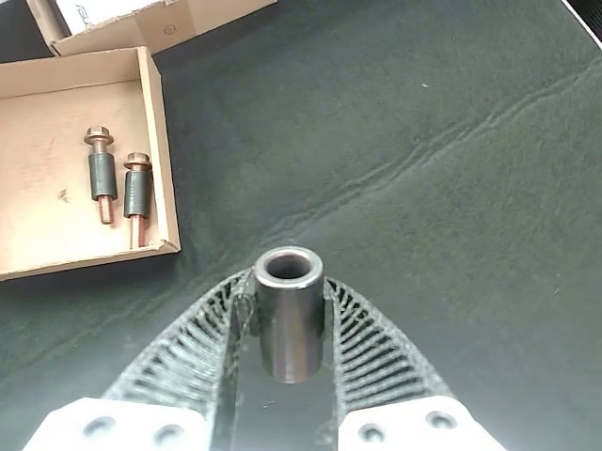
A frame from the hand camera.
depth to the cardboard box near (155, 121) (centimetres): 31
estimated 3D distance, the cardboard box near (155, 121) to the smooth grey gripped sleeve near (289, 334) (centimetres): 24
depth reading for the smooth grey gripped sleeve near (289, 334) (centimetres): 12
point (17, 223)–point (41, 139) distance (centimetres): 7
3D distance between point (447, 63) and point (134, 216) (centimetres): 29
